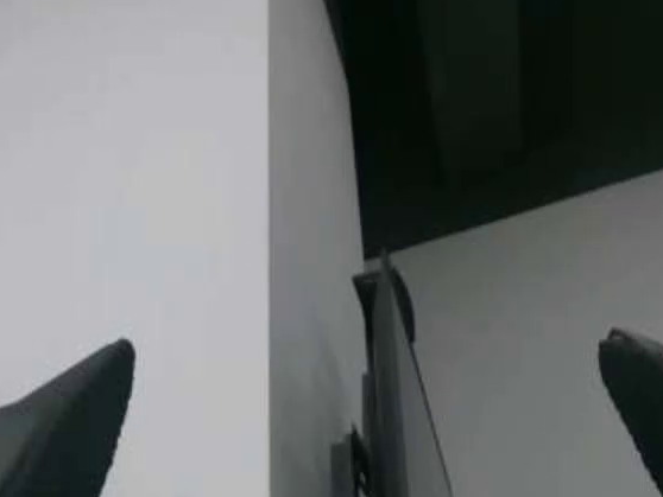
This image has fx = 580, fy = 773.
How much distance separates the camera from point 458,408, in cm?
272
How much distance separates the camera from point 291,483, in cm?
97
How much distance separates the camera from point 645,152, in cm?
296
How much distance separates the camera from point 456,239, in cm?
309
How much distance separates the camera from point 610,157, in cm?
295
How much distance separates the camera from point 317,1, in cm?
202
